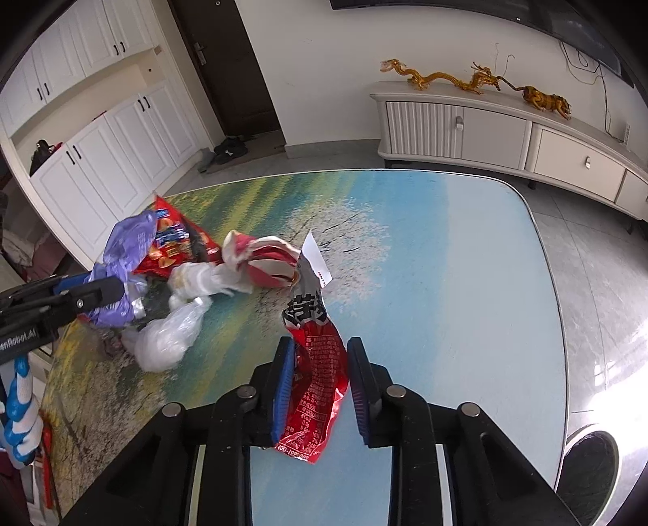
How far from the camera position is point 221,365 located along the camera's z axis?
150 millimetres

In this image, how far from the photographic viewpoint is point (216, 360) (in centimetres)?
15.3

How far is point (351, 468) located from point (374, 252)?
13.9 cm

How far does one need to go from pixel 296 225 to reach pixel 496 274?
0.539 ft

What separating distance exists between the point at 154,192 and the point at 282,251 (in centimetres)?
209.1

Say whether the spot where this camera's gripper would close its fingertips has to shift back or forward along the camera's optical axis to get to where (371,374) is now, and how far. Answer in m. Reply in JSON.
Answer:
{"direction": "back", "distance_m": 0.042}

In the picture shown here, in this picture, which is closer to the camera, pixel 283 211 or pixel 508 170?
pixel 283 211

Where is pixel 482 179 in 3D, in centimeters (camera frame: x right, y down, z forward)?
(16.2, -10.2, 19.5)

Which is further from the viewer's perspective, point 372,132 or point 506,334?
point 372,132

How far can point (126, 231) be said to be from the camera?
0.474 ft

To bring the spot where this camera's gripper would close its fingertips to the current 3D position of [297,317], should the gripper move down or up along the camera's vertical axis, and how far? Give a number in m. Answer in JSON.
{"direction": "up", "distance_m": 0.018}

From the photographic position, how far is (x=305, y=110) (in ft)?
3.627

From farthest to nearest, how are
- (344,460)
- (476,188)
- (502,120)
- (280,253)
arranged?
(502,120) → (476,188) → (280,253) → (344,460)

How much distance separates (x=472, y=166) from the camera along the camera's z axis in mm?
787

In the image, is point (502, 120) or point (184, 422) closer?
point (184, 422)

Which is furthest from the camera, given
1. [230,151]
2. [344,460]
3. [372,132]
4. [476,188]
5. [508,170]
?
[230,151]

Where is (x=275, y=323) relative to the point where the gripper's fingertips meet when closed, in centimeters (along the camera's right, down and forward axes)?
(-3.0, -1.0, 3.1)

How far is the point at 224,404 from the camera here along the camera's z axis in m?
0.070

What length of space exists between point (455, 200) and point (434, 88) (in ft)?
2.965

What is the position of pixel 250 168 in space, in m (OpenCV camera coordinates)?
(-0.455, -0.746, 1.471)

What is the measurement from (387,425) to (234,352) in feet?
0.381

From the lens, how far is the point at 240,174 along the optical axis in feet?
4.751

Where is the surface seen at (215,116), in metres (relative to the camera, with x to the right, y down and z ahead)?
(-0.982, -1.553, 1.813)

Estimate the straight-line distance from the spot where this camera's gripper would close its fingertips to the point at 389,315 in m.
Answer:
0.045

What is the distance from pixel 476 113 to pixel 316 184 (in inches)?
32.61

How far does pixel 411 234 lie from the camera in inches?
6.92

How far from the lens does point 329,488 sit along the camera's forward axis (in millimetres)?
93
